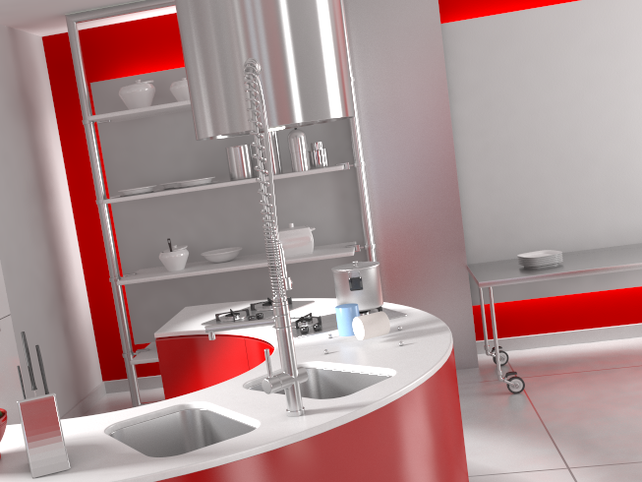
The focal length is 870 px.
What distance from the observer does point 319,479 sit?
2.13 m

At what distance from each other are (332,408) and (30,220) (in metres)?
3.74

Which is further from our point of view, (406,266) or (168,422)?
(406,266)

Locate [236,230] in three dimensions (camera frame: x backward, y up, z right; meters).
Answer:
(-5.83, 0.07, -0.57)

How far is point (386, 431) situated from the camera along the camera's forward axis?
7.53ft

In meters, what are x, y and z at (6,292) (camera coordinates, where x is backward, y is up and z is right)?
(-4.95, -0.30, -1.83)

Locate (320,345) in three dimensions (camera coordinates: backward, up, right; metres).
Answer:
(-3.01, -0.36, 0.00)

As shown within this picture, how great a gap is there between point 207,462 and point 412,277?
3.85 metres

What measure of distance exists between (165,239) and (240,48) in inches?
113

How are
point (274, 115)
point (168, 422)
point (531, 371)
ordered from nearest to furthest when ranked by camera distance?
point (168, 422) → point (274, 115) → point (531, 371)

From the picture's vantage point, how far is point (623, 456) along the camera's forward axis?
3.97m

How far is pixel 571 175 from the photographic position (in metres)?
5.65

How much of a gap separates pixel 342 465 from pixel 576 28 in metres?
4.13

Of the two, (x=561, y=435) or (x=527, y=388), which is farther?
(x=527, y=388)

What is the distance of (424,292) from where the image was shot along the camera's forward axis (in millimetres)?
5721

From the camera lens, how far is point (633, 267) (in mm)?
4929

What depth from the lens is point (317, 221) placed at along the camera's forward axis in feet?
19.0

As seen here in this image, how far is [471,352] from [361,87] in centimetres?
185

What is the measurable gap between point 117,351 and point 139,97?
1980mm

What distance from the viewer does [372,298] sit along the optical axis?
10.9 ft

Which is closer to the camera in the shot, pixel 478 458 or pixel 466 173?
pixel 478 458

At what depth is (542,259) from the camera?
5.18m

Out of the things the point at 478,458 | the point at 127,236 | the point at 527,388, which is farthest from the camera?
the point at 127,236
